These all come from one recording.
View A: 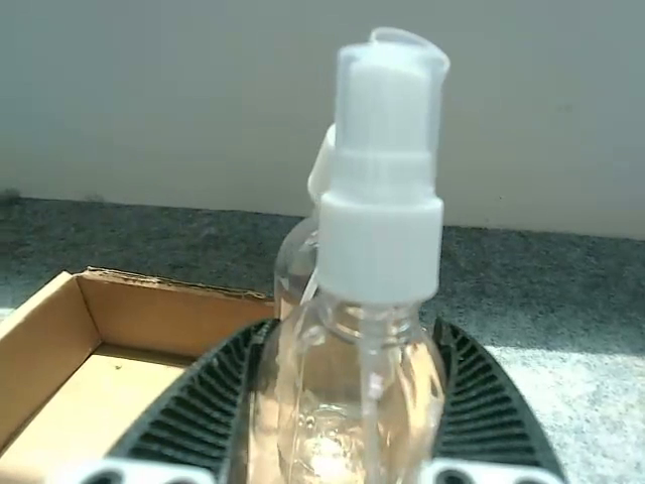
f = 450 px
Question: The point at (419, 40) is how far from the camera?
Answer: 24.8 centimeters

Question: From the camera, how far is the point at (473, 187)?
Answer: 30.1 centimeters

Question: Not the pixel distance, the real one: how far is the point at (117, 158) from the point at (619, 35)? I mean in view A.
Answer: 31.3 centimeters

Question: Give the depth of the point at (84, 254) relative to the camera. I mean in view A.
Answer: 27.5 centimeters

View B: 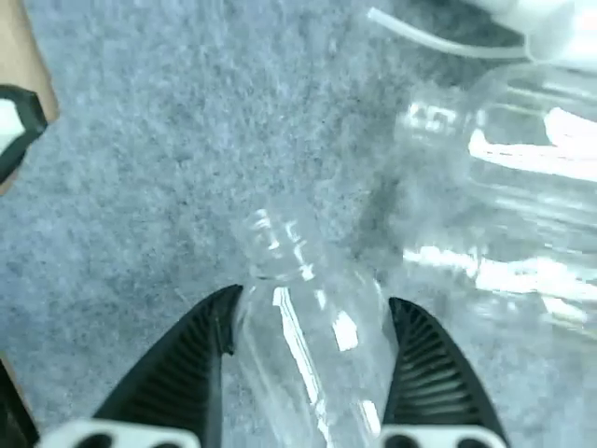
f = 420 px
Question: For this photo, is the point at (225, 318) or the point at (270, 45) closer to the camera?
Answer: the point at (225, 318)

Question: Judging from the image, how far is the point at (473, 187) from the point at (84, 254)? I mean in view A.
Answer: 24.8 centimeters

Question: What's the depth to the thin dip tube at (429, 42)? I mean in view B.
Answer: 13.0 centimeters

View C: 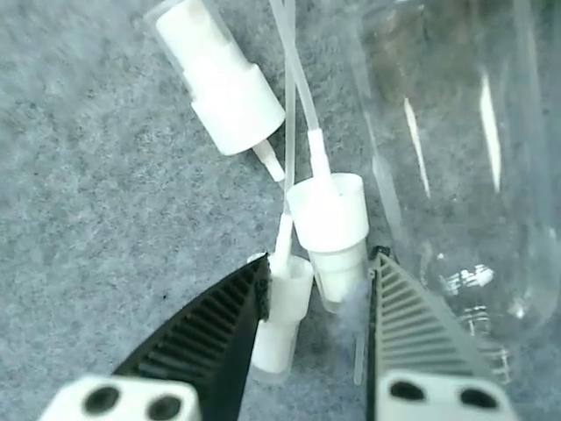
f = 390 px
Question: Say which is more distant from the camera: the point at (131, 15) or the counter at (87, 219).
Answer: the counter at (87, 219)

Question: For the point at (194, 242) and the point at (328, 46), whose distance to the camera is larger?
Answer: the point at (194, 242)

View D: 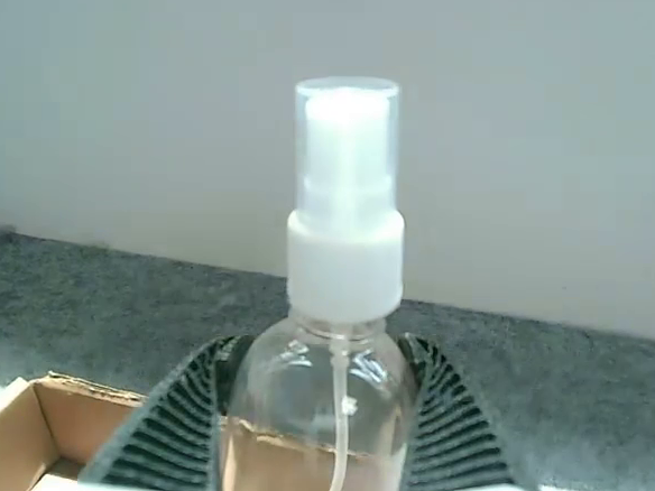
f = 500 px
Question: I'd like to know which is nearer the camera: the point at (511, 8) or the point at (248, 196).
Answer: the point at (511, 8)

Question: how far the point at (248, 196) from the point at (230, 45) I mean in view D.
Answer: 8.1 centimeters

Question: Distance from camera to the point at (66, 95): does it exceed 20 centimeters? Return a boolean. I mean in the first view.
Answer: true

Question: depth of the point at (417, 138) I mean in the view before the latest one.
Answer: 12.3 centimeters

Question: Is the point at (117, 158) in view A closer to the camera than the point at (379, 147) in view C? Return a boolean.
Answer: false

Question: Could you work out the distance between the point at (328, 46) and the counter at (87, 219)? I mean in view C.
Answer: 10.2 centimeters

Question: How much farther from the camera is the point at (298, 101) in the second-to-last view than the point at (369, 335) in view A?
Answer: 2.8 centimeters

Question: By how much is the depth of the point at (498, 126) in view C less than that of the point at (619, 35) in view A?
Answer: 12.6 centimeters

